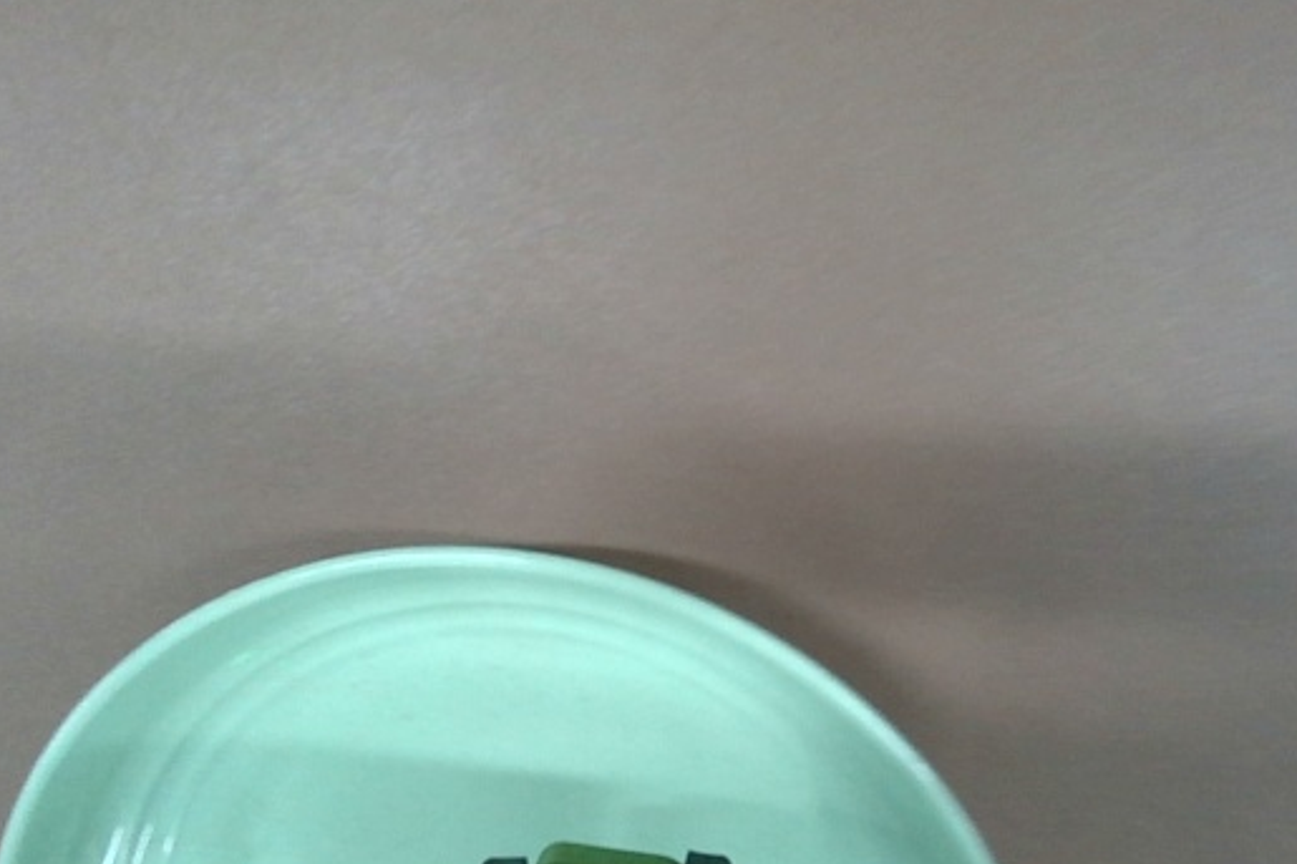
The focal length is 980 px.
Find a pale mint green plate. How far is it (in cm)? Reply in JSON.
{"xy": [283, 789], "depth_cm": 19.4}
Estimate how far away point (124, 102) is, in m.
0.175
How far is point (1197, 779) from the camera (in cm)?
18.6
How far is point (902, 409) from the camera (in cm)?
17.6
